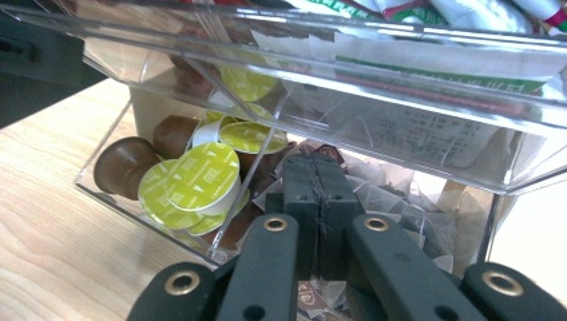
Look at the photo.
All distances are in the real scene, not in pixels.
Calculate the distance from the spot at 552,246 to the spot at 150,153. 34.6 centimeters
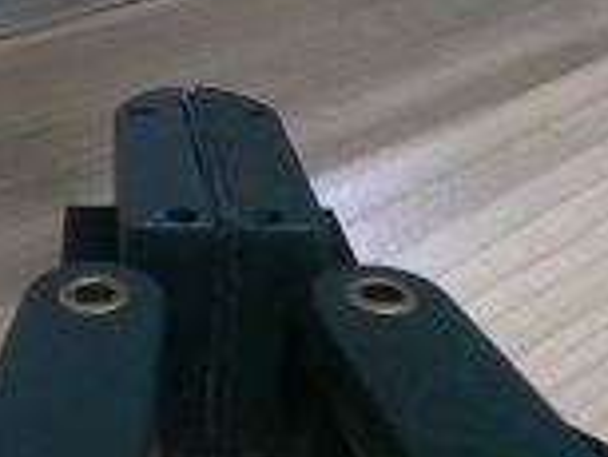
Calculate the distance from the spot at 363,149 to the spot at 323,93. 1.9 centimeters
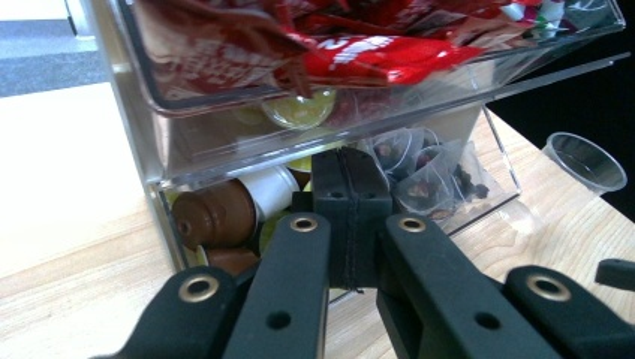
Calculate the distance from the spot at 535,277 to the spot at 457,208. 21.0 centimeters
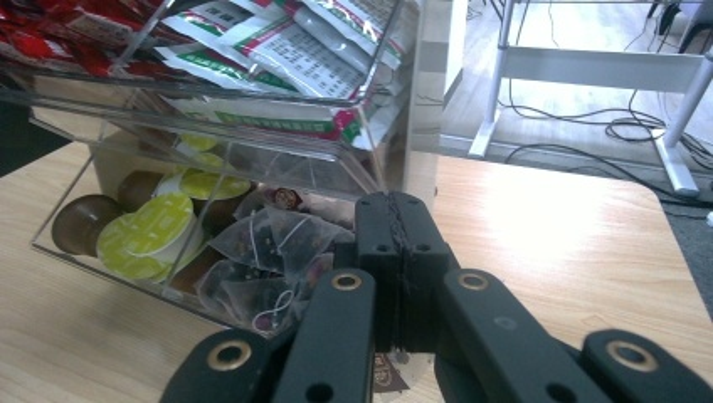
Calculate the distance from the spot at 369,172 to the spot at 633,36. 319.3 centimeters
